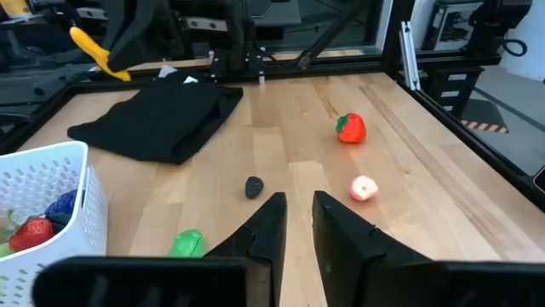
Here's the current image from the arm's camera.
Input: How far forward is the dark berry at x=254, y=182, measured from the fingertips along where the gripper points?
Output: 215 mm
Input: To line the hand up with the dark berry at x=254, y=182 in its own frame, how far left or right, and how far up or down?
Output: 37 mm to the left, then 93 mm down
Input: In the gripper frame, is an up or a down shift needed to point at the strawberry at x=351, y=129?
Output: down
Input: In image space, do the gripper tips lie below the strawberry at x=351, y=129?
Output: yes
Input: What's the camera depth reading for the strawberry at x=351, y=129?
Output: 412 mm
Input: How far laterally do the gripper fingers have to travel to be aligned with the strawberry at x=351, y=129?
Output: 103 mm to the right
